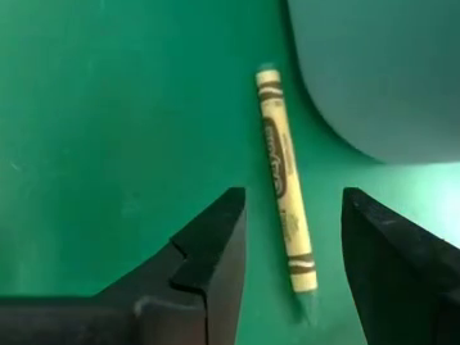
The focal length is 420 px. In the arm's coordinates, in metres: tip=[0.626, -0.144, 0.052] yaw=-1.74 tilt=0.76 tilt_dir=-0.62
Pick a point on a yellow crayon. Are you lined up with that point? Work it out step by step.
Yellow crayon: at (284, 176)
Going straight down, the gripper lands at: (249, 227)
Gap right in the picture ≈ 0.009 m
Gap up in the picture ≈ 0.017 m
Picture right, in the arm's axes = (cos(yaw), sin(yaw)) = (cos(-1.74), sin(-1.74)) = (-0.168, -0.986)
Picture up, in the arm's axes = (-sin(yaw), cos(yaw)) = (0.986, -0.168)
Move = gap right · picture right + gap up · picture up = 0.009 · (-0.168, -0.986) + 0.017 · (0.986, -0.168) = (0.015, -0.012) m
Goal = tip + move = (0.626, -0.144) + (0.015, -0.012) = (0.641, -0.156) m
Length of the move = √(0.015² + (-0.012)²) = 0.019 m
Lined up (within 0.02 m)? 0.019 < 0.02, so yes
